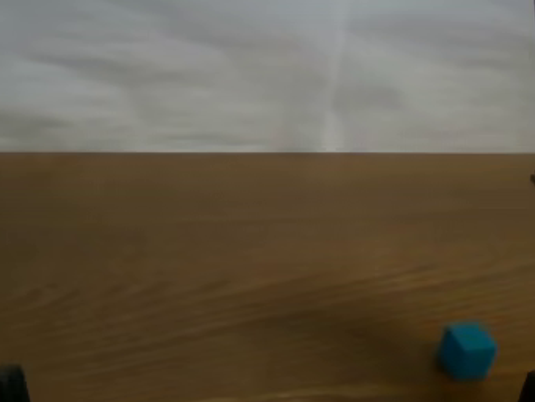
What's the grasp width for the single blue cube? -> 39 mm
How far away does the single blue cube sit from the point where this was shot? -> It's 341 mm away.
